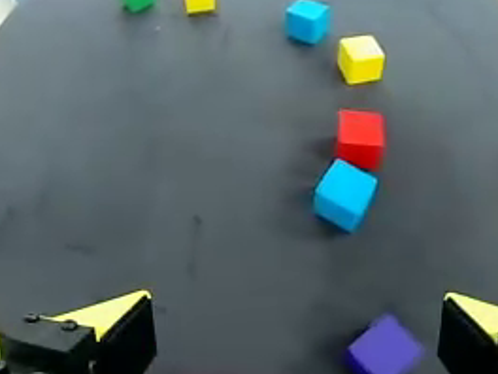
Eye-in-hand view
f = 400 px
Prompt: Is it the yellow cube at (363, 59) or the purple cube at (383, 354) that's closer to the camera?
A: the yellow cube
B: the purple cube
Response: B

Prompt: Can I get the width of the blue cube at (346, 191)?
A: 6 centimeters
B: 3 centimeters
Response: B

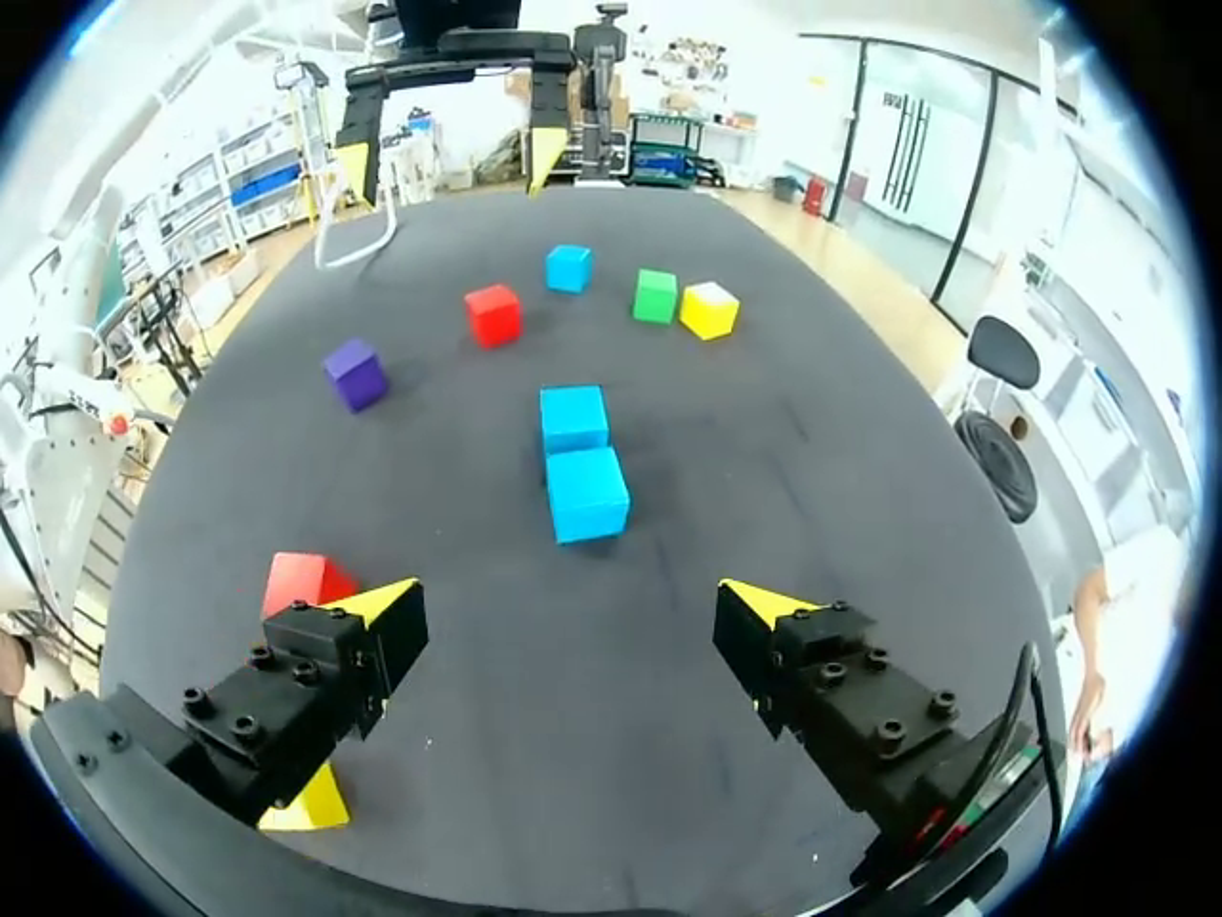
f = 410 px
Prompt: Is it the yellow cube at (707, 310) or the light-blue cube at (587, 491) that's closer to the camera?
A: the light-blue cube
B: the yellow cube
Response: A

